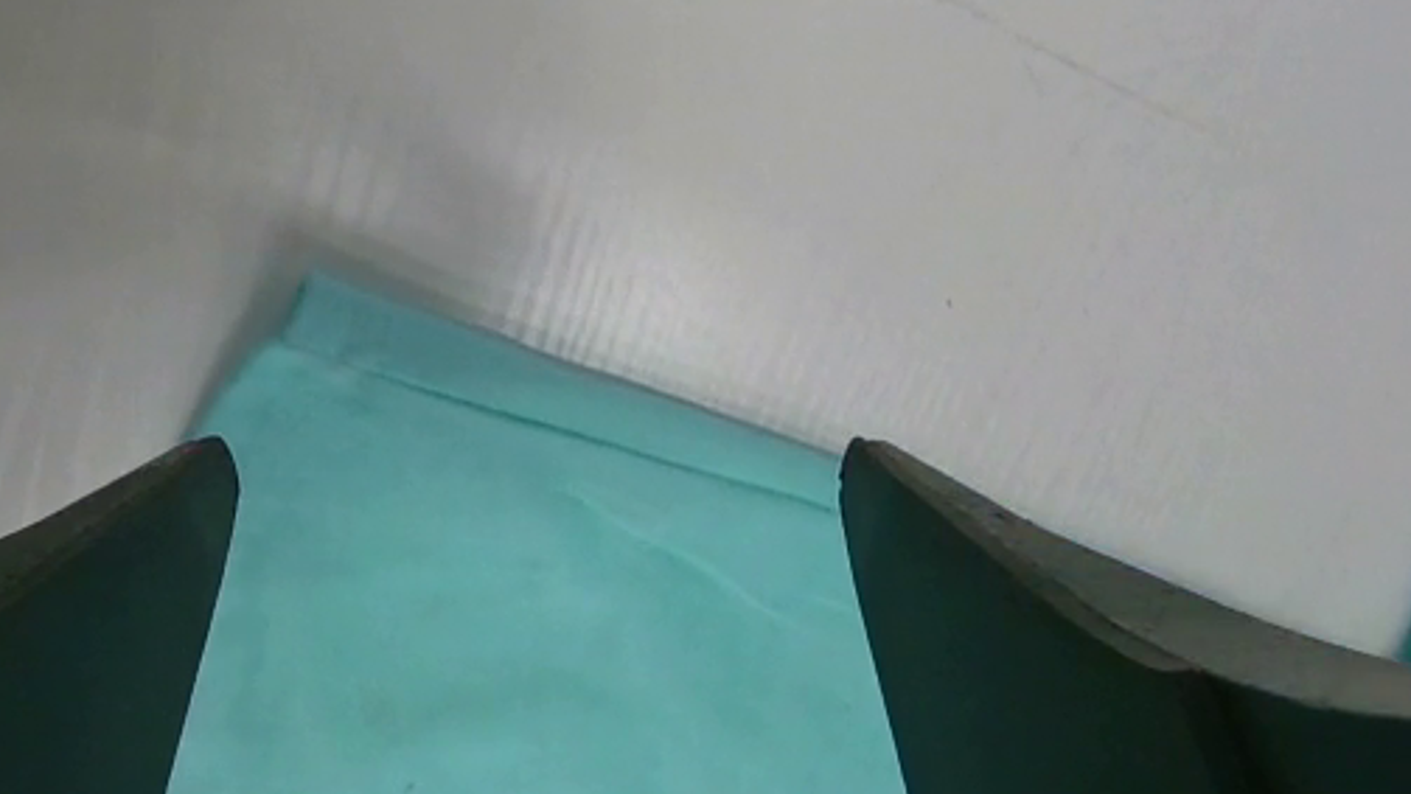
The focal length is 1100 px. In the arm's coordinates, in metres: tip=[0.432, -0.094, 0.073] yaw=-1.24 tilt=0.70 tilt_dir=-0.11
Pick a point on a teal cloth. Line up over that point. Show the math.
Teal cloth: pixel (534, 728)
Spot straight below the gripper: (427, 353)
Error right in the image: about 0.020 m
Error up in the image: about -0.083 m
Image right, in the arm's axes = (cos(yaw), sin(yaw)) = (cos(-1.24), sin(-1.24)) = (0.325, -0.946)
Image up, in the arm's axes = (-sin(yaw), cos(yaw)) = (0.946, 0.325)
Move = error right * image right + error up * image up = 0.020 * (0.325, -0.946) + (-0.083) * (0.946, 0.325) = (-0.072, -0.046) m
Target = tip + move = (0.432, -0.094) + (-0.072, -0.046) = (0.360, -0.140) m
Distance to move = sqrt((-0.072)^2 + (-0.046)^2) = 0.085 m
Lined up before the move (within 0.02 m)? 0.085 >= 0.02, so no
